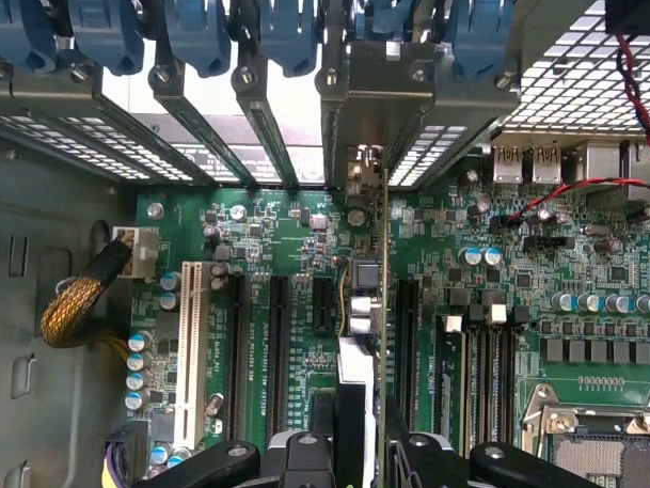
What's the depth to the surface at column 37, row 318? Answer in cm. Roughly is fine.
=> 15 centimeters
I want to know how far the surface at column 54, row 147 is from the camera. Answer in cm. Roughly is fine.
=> 15 centimeters
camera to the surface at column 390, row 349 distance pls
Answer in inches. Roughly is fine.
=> 8 inches
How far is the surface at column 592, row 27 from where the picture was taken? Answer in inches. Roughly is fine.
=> 4 inches
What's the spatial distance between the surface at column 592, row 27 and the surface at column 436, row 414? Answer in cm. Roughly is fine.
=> 17 centimeters
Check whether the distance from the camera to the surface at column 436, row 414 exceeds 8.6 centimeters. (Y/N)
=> Y
